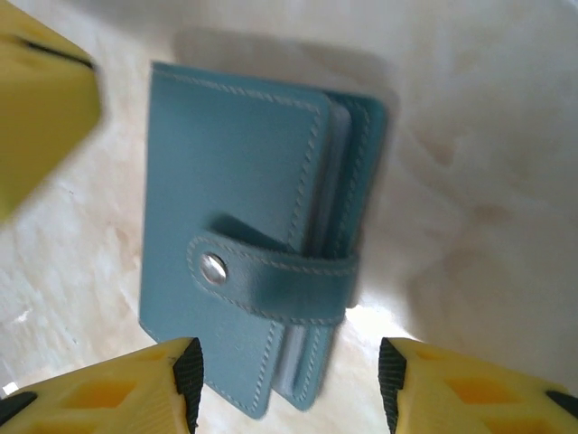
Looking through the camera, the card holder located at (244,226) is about 100 millimeters away.
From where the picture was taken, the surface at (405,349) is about 81 millimeters away.
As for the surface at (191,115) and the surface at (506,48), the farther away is the surface at (191,115).
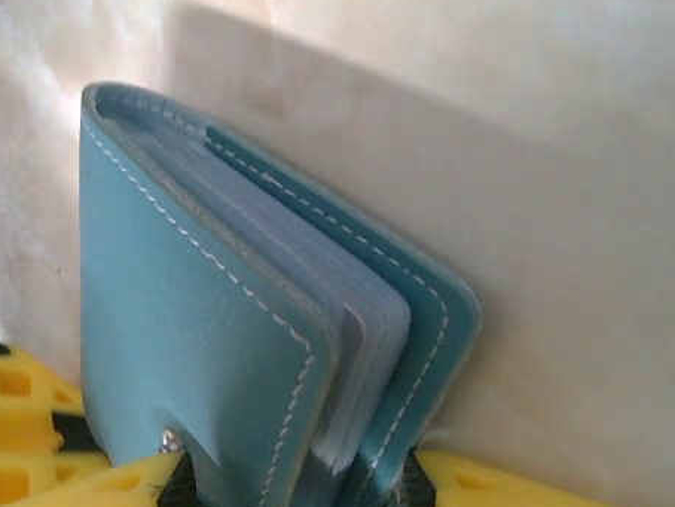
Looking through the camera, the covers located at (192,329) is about 91 millimeters away.
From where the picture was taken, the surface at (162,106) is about 105 millimeters away.
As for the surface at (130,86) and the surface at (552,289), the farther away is the surface at (130,86).
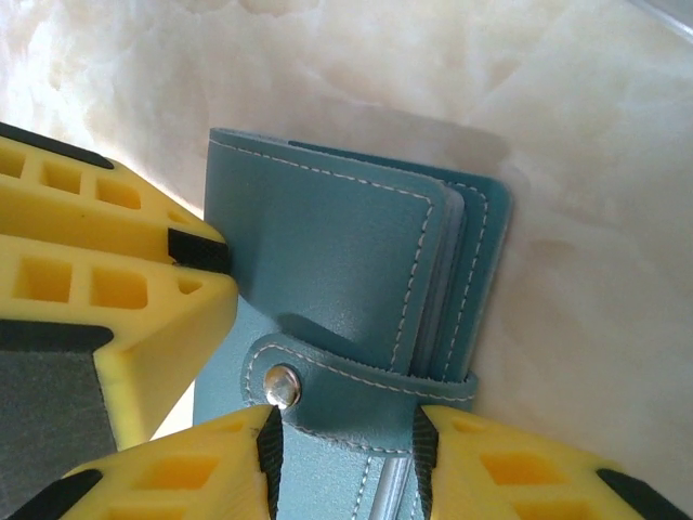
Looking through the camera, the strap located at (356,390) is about 92 millimeters away.
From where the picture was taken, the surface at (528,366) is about 86 millimeters away.
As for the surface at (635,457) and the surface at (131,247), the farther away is the surface at (131,247).
